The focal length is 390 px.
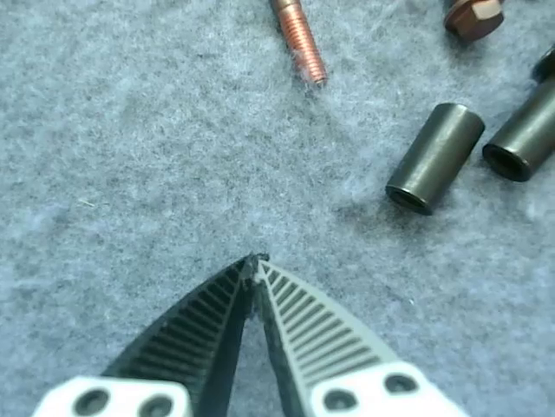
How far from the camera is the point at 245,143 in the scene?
14.4 centimetres

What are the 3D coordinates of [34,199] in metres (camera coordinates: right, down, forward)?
(-0.091, -0.003, 0.146)

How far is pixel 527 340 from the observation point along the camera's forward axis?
13.2cm

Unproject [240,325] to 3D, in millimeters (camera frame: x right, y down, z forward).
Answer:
(-11, 34, 113)

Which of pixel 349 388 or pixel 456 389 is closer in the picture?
pixel 349 388

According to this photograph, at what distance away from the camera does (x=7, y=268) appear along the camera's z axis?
0.144 meters

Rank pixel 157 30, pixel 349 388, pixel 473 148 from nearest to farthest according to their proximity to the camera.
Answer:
pixel 349 388
pixel 473 148
pixel 157 30

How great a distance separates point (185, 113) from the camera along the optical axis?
0.480ft

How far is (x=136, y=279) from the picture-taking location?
141mm

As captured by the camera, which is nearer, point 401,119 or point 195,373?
point 195,373

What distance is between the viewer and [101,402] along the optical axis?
7.0 cm

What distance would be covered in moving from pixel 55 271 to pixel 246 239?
0.233ft

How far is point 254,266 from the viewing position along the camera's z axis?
0.133 metres

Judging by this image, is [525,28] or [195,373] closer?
[195,373]

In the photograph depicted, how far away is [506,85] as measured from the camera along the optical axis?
14.1 centimetres

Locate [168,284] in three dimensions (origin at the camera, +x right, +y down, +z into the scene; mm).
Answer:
(-39, 27, 141)

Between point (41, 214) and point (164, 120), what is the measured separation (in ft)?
0.188

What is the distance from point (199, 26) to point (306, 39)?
4.2 centimetres

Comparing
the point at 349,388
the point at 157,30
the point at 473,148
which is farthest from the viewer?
the point at 157,30

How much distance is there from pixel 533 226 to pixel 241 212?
0.102m

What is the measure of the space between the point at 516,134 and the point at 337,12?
0.076 metres

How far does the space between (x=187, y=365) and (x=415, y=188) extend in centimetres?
8.5

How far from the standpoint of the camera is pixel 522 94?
14.0 cm
